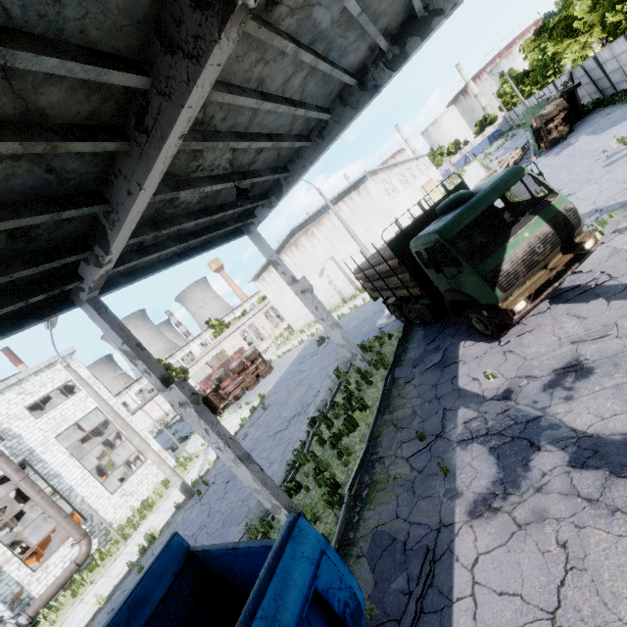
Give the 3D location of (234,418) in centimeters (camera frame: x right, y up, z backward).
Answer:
(-575, -768, -2288)

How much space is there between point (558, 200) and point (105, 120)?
9.30 meters

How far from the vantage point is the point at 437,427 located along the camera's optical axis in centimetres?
754

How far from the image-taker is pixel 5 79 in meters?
3.24

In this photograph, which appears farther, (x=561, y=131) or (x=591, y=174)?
(x=561, y=131)

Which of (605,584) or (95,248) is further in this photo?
(95,248)

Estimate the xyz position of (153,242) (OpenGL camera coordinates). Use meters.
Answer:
(-4.28, 1.90, -8.38)

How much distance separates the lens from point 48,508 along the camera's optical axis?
1705 centimetres

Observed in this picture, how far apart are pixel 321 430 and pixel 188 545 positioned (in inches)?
304

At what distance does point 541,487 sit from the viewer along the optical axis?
492 centimetres

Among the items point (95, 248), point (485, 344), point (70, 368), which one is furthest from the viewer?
point (70, 368)

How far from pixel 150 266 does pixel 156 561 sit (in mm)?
7463

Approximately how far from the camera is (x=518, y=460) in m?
5.53

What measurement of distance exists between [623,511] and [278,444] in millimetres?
11316

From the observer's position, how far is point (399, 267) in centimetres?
1041

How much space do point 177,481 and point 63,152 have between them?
15.4 metres

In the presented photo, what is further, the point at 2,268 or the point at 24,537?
the point at 24,537

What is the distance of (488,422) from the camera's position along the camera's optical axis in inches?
263

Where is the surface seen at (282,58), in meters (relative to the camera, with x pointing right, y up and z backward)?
(-0.62, 5.11, -6.27)

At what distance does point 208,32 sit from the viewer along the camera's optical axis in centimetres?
363

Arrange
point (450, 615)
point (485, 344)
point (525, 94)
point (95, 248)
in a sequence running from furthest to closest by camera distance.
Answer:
point (525, 94) > point (485, 344) > point (95, 248) > point (450, 615)

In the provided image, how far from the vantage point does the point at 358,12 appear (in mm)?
6086

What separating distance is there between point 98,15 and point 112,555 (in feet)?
71.1
